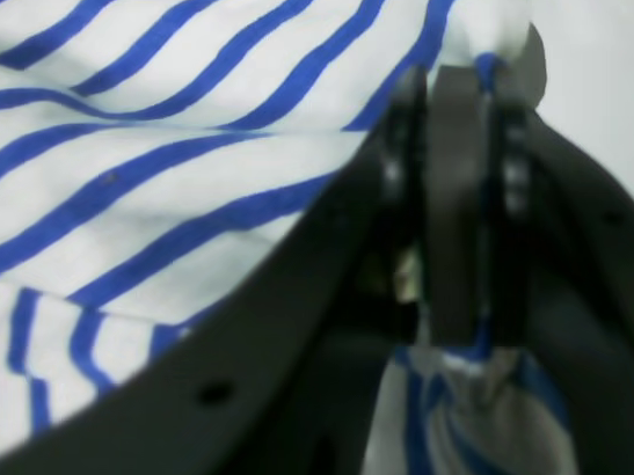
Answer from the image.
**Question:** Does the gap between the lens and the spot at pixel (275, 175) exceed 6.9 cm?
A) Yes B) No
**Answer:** A

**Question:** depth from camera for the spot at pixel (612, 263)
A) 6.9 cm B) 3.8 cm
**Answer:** A

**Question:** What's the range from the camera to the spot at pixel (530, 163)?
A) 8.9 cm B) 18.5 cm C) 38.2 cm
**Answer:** A

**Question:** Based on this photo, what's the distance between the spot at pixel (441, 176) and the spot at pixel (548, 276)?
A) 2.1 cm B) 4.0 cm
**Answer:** A

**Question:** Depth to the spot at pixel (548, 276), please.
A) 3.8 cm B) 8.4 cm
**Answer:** B

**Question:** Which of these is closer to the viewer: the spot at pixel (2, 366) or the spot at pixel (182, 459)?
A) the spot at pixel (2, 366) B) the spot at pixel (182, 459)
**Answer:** B

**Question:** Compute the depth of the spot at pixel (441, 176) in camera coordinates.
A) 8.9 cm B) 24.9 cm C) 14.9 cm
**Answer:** A

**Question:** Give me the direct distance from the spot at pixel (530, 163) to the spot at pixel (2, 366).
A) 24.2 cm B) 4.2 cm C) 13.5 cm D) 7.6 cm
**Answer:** C

